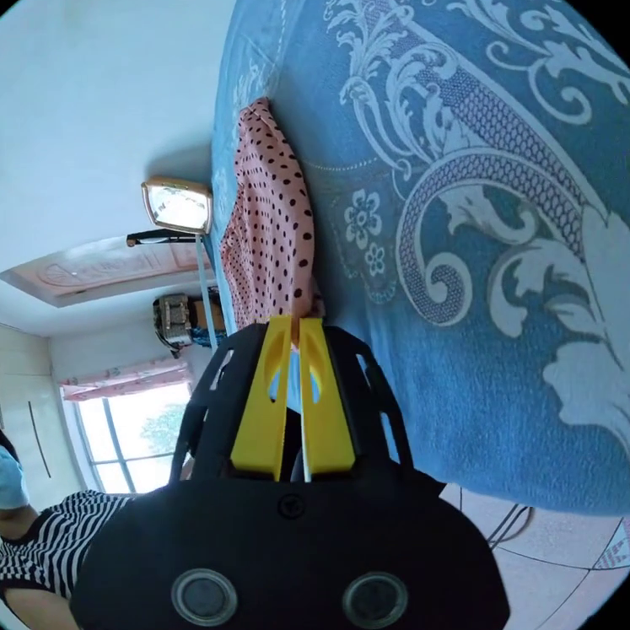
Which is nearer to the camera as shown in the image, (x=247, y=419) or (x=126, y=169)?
(x=247, y=419)

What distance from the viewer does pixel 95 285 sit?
5.269 feet

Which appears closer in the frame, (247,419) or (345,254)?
(247,419)

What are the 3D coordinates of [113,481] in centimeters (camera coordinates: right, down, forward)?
(-300.1, 252.6, 216.2)

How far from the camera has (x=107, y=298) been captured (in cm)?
175.3

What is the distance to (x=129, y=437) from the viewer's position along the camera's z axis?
2448 mm

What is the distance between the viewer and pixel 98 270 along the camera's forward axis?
1.404m

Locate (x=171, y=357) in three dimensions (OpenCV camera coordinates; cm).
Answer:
(-187.5, 54.4, 271.0)

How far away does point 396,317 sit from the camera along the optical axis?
0.123 metres

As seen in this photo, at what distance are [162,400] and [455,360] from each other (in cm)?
363.1

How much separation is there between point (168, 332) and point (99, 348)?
1444 mm

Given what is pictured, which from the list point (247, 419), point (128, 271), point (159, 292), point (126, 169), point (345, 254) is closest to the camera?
point (247, 419)

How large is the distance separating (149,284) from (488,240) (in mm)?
2496

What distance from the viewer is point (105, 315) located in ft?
6.934

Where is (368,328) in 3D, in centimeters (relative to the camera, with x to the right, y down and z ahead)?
(3.4, 0.8, 14.7)

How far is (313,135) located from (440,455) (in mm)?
242

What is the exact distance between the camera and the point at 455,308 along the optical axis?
90mm

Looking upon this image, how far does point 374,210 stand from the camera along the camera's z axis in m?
0.128

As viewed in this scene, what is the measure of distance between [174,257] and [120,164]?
1144 millimetres

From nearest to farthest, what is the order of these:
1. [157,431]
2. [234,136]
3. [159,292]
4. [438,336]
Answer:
1. [438,336]
2. [234,136]
3. [159,292]
4. [157,431]

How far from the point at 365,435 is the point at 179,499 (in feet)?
0.176

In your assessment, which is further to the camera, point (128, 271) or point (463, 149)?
point (128, 271)

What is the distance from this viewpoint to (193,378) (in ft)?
9.125
